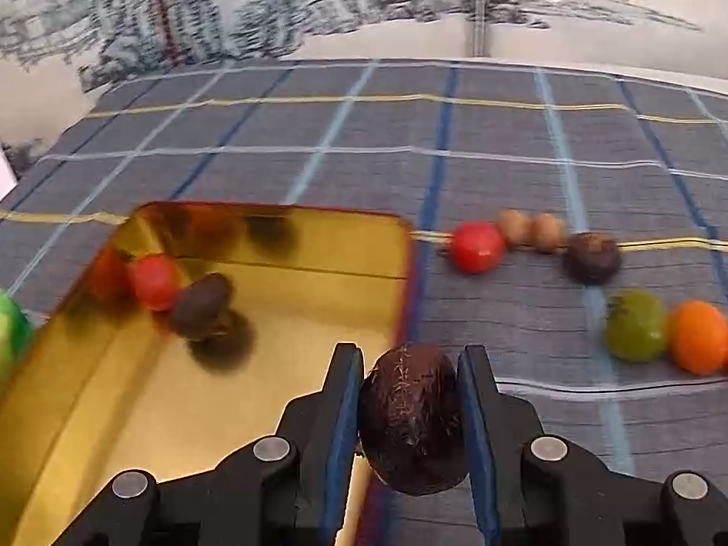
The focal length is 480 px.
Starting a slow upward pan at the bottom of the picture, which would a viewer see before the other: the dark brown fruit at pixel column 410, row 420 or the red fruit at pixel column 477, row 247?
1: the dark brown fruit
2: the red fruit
1
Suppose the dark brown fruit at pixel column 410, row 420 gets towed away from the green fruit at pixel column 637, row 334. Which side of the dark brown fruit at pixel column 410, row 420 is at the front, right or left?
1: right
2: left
2
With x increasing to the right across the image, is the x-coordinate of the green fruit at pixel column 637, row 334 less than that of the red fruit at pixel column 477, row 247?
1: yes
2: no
2
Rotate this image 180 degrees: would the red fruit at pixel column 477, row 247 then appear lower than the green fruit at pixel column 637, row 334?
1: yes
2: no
1
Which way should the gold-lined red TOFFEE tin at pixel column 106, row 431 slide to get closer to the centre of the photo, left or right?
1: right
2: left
1
